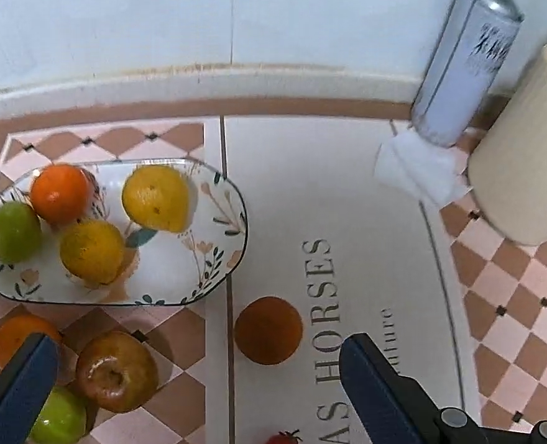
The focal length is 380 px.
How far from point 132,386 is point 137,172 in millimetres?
183

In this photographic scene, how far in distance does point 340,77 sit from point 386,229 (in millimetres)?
205

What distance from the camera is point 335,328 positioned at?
34.0cm

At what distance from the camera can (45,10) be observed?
1.057 ft

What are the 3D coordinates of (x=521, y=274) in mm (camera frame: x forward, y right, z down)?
(394, 306, 59)

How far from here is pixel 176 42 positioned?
40.4cm

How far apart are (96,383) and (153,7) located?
37.4 centimetres

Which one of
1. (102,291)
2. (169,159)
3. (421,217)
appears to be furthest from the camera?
(421,217)

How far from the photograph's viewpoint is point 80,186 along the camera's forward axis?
1.105 ft

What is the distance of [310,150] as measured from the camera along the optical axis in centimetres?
44.4

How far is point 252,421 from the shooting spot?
0.289 meters

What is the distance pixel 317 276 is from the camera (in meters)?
0.365

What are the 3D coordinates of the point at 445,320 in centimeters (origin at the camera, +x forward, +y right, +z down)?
(35.6, 18.0, 9.7)

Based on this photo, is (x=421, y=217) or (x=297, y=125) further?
(x=297, y=125)

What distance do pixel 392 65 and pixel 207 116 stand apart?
0.843 feet

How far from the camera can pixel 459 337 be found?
1.142 feet

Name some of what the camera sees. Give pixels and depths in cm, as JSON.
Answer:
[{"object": "brownish apple", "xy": [116, 371], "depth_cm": 24.7}, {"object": "spray can", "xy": [470, 59], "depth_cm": 36.0}, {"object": "green apple", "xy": [15, 233], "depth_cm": 29.5}, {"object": "oval patterned plate", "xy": [219, 258], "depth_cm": 34.7}, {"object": "crumpled tissue", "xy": [418, 171], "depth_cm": 43.3}, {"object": "dark orange fruit", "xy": [268, 330], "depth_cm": 28.6}]
